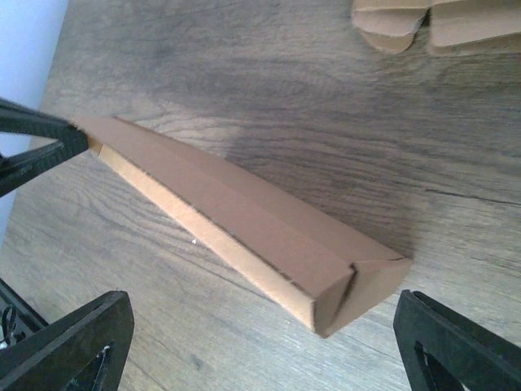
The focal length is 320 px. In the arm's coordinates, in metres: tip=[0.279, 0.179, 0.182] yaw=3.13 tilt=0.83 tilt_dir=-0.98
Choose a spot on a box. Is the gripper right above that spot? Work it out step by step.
Box: pixel (317, 266)
Spot straight below the gripper: (286, 305)
Gap right in the picture ≈ 0.007 m
Gap up in the picture ≈ 0.012 m
Picture right, in the arm's axes = (cos(yaw), sin(yaw)) = (cos(3.13), sin(3.13)) = (-1.000, 0.012)
Picture up, in the arm's axes = (-sin(yaw), cos(yaw)) = (-0.012, -1.000)
Move = gap right × picture right + gap up × picture up = 0.007 × (-1.000, 0.012) + 0.012 × (-0.012, -1.000) = (-0.007, -0.012) m
New position = tip + move = (0.279, 0.179) + (-0.007, -0.012) = (0.272, 0.167) m
Distance to move = √((-0.007)² + (-0.012)²) = 0.014 m
Lined up (within 0.02 m)? 0.014 < 0.02, so yes
